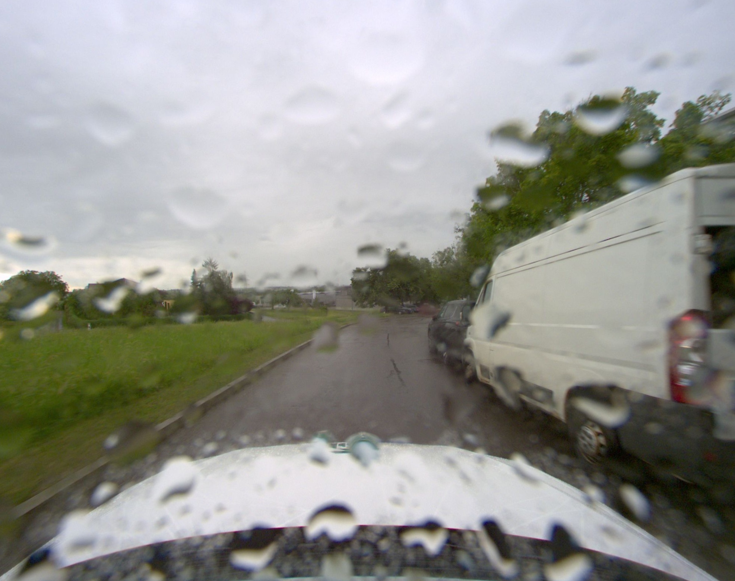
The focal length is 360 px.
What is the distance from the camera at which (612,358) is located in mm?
3092

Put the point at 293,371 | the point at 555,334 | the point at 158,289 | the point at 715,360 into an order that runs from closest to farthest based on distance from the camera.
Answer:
the point at 715,360 < the point at 555,334 < the point at 293,371 < the point at 158,289

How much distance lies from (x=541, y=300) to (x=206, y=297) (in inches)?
3211

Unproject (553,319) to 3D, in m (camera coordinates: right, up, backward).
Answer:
(1.95, -0.32, -3.98)

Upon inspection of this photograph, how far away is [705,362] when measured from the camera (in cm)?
257

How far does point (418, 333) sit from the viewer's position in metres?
20.5

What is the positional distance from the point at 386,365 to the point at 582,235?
668cm

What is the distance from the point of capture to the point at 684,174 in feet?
8.94

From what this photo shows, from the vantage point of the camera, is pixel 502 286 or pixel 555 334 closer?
pixel 555 334

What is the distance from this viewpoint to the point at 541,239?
4600 mm

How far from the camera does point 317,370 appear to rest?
880 centimetres

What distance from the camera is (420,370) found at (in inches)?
346

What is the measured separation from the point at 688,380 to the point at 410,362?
25.2ft

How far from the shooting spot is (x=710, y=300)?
8.62 feet

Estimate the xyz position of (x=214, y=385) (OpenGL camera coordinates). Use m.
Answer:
(-2.86, -1.74, -6.43)

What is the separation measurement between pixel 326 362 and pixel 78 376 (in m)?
5.97

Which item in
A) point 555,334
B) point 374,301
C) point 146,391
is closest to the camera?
point 555,334

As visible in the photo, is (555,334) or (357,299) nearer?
(555,334)

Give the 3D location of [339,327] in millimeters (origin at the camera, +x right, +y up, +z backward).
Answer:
(-1957, -2429, -23450)

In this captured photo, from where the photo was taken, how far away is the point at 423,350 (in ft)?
42.2

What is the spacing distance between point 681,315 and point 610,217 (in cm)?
105

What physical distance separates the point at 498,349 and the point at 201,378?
5.60 m

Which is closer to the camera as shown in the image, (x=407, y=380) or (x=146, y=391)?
(x=146, y=391)
